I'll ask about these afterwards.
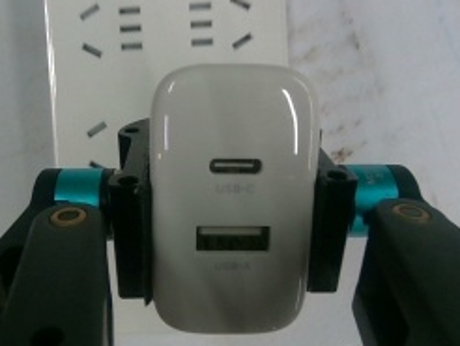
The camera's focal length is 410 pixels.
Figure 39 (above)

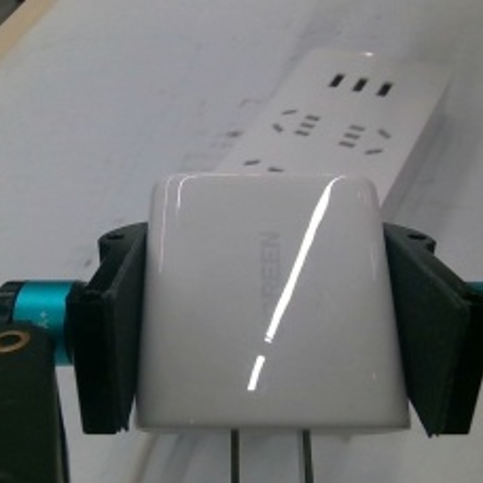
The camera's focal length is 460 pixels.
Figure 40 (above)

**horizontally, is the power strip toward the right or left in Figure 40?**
Right.

